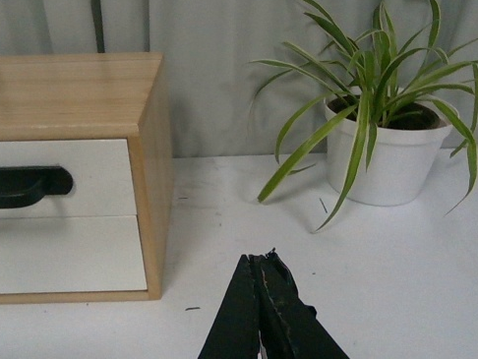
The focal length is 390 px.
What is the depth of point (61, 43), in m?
0.568
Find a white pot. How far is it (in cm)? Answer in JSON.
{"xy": [392, 180], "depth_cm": 53.3}
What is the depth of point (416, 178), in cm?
53.9
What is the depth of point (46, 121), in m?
0.329
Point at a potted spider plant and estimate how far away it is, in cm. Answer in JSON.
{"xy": [392, 143], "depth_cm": 49.7}
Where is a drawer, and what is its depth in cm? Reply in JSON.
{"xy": [40, 254], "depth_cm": 38.6}
